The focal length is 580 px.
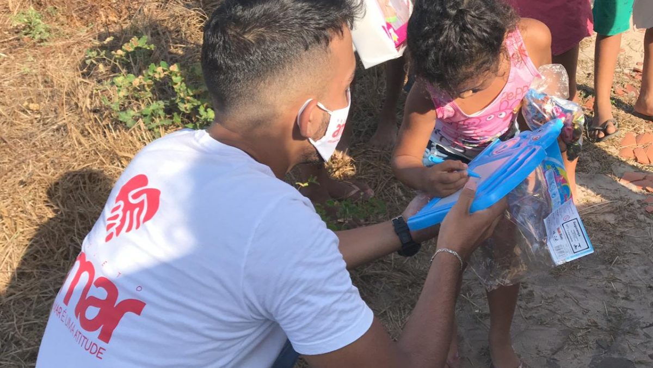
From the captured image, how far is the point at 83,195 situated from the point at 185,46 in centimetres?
149

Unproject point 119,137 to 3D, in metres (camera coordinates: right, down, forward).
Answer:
(-1.18, -0.26, 3.35)

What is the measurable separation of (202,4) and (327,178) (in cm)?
208

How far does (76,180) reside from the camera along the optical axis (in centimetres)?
317

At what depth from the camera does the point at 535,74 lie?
7.50 feet

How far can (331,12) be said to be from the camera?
64.8 inches

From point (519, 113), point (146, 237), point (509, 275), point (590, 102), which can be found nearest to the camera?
point (146, 237)

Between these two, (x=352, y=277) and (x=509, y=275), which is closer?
(x=509, y=275)

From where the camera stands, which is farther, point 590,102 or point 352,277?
point 590,102

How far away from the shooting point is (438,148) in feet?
8.32

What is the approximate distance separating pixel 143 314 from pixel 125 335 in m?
0.06

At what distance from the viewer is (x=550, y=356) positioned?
8.25ft

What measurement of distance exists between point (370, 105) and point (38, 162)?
6.88 ft

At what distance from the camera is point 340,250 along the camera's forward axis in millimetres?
2205

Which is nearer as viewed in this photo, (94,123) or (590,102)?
(94,123)

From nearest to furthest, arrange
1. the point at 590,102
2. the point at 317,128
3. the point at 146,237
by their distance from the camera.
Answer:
the point at 146,237
the point at 317,128
the point at 590,102

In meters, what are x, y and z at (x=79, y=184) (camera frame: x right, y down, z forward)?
(-1.34, 0.00, 3.16)

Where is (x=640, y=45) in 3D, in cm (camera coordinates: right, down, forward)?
(258, -114, 481)

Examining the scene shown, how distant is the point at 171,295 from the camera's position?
4.55 feet

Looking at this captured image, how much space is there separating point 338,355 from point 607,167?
9.30 ft

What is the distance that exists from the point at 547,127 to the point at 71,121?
2.82m

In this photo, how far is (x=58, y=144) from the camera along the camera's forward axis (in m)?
3.43

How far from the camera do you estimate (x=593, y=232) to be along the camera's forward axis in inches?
123
